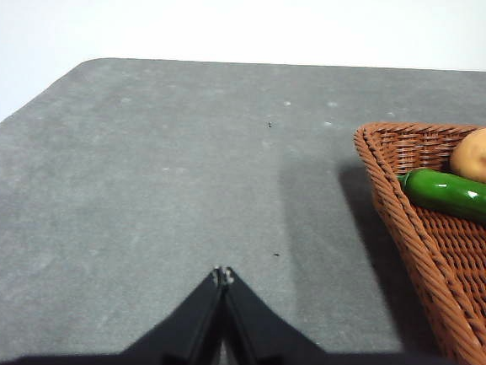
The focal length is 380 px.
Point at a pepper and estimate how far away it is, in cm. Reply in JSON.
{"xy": [451, 194], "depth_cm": 30.9}
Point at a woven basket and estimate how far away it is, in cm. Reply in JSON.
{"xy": [447, 295], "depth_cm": 18.8}
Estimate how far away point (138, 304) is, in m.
0.261
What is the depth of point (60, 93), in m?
0.593
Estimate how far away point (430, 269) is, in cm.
20.3
